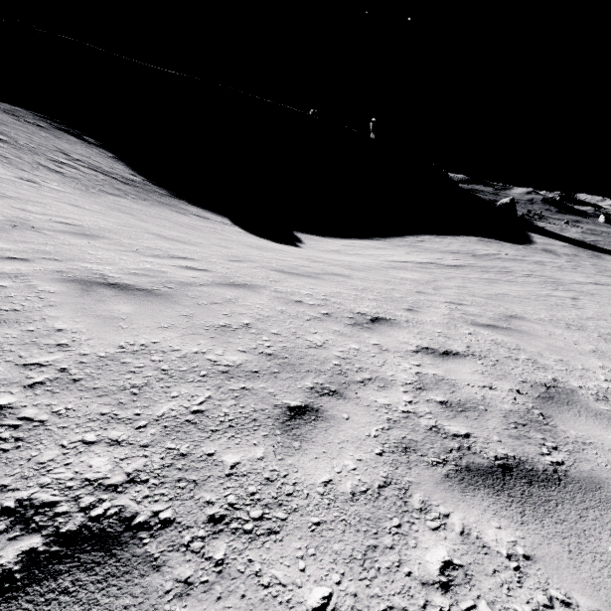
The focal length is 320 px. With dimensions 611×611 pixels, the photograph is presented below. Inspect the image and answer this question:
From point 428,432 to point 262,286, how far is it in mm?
3582

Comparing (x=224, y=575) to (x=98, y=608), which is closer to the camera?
(x=98, y=608)

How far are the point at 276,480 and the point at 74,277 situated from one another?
3447mm

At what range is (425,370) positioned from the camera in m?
3.29

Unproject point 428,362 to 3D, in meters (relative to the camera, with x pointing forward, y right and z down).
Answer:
(3.51, 1.36, 0.63)

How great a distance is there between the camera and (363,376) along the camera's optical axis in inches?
115

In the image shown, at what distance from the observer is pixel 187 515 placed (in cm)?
135

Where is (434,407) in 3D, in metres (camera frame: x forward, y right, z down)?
(2.59, 1.05, 0.84)

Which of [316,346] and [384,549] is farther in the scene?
[316,346]

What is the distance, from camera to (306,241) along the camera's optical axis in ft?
77.0

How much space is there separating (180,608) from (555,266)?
3042 cm

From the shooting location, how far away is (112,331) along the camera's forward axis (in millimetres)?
2681

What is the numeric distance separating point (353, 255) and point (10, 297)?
60.3 ft

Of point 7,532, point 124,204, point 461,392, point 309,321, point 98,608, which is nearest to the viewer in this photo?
point 98,608

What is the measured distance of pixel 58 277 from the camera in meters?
3.53

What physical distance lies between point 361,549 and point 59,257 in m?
5.03

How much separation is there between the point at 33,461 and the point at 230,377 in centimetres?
121

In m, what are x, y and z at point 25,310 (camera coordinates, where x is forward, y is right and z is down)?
(2.69, -2.39, 0.05)

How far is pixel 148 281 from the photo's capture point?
408 centimetres

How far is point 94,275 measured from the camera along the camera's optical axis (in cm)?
385

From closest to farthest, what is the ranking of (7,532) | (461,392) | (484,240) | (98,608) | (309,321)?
(98,608), (7,532), (461,392), (309,321), (484,240)

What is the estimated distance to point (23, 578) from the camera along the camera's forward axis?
1.03m
